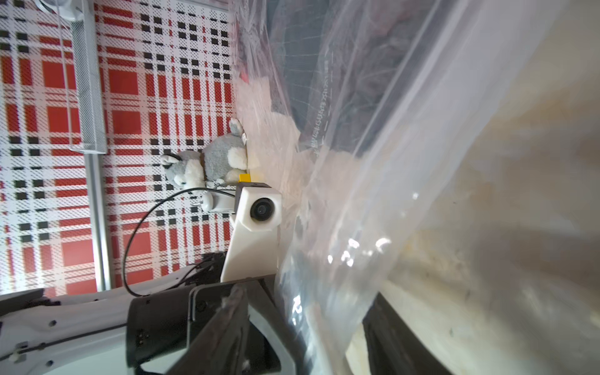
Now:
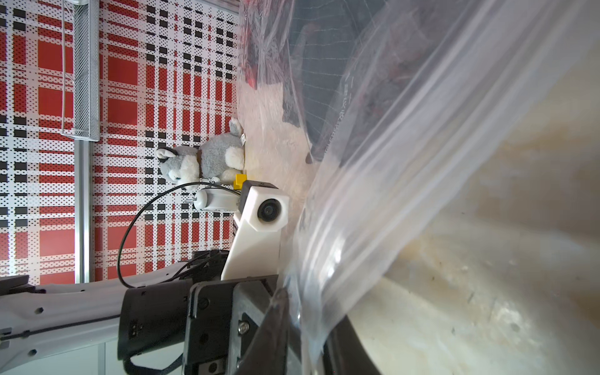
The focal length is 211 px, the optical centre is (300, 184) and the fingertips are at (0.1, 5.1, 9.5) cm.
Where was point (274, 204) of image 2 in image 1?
[267, 203]
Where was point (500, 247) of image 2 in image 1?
[497, 237]
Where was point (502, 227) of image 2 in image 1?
[498, 216]
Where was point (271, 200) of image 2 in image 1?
[263, 199]
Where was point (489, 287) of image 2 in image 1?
[487, 283]
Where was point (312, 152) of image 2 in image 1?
[300, 139]
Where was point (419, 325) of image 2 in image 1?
[417, 327]
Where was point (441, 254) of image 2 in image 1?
[434, 249]
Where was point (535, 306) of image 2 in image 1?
[539, 304]
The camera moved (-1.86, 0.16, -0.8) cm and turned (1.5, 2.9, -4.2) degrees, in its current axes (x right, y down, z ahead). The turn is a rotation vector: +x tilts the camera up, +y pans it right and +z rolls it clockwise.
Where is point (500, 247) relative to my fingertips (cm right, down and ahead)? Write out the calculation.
Match in image 1: (497, 237)
Lens distortion: small
With the camera's turn undone = (497, 237) rotated by (-1.5, -2.9, 4.2) degrees = (475, 254)
Parallax in x = 475 − 500 = -25 px
Pixels from centre = 475 − 300 = 175 px
Depth = (focal length × move right − pixels from centre × move ahead) / parallax = (211 × (-1.86) − 175 × (-0.8)) / (-25) = (-392.46 − (-140)) / (-25) = -252.46 / (-25) = 10.1 cm
Right of the camera ≈ 9.6 cm
Down from the camera ≈ 2.8 cm
From the fingertips = (right, down, depth) − fingertips = (9.6, 2.8, 10.1) − (0.1, 5.1, 9.5) = (9.5, -2.3, 0.6) cm
Would closing now pinch that exact spot? no
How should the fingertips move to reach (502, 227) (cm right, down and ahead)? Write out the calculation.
Match in image 1: (498, 216)
Lens distortion: small
With the camera's turn undone = (498, 216) rotated by (-1.5, -2.9, 4.2) degrees = (477, 234)
Parallax in x = 477 − 502 = -25 px
Pixels from centre = 477 − 300 = 177 px
Depth = (focal length × move right − pixels from centre × move ahead) / parallax = (211 × (-1.86) − 177 × (-0.8)) / (-25) = (-392.46 − (-141.6)) / (-25) = -250.86 / (-25) = 10.0 cm
Right of the camera = (x − centre x) × depth / focal length = (502 − 300) × 10.0 / 211 = 9.6 cm
Down from the camera = (y − centre y) × depth / focal length = (227 − 184) × 10.0 / 211 = 2.0 cm
From the fingertips = (right, down, depth) − fingertips = (9.6, 2.0, 10.0) − (0.1, 5.1, 9.5) = (9.5, -3.1, 0.5) cm
Would closing now pinch that exact spot? no
